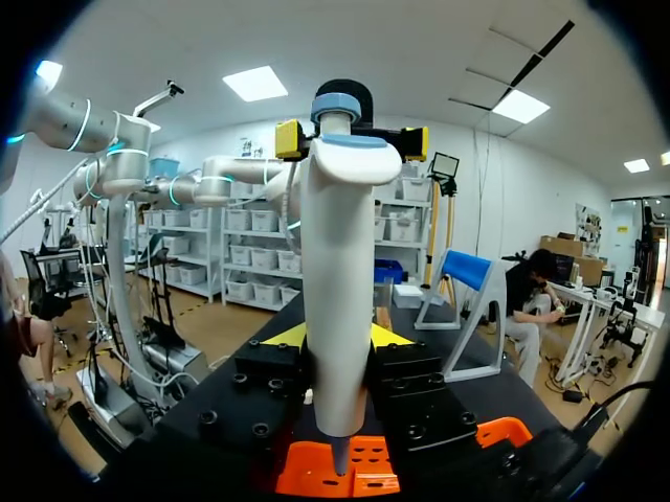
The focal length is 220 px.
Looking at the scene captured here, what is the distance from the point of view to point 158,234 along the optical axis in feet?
4.466

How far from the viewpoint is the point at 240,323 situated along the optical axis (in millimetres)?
2090

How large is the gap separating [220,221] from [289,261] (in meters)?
1.294

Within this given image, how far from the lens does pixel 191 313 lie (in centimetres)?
208.6

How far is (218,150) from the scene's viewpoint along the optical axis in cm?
292.1

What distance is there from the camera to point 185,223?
276.0cm

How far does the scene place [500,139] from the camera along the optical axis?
2.352 meters

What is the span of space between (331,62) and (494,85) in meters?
1.653

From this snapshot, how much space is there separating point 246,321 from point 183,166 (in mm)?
2959

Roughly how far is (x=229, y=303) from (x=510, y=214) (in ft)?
13.228

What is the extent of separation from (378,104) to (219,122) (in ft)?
7.946

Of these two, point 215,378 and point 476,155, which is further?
point 476,155

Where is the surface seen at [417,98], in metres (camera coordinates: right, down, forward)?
(0.905, -1.694, 2.054)

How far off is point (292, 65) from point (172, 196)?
5.963ft

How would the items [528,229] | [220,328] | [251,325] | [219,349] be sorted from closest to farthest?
[219,349]
[220,328]
[251,325]
[528,229]

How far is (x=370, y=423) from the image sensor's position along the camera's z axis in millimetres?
275

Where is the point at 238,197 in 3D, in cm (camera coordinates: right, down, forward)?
(-118.8, -55.3, 236.6)

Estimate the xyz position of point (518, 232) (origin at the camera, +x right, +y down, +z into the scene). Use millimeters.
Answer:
(2589, -166, 2415)

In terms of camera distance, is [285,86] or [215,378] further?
[285,86]

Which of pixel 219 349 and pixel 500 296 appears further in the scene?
pixel 219 349

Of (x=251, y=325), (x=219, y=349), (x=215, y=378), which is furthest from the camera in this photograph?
(x=251, y=325)

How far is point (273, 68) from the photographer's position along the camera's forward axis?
1621 millimetres

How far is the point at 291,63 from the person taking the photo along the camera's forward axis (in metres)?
1.562
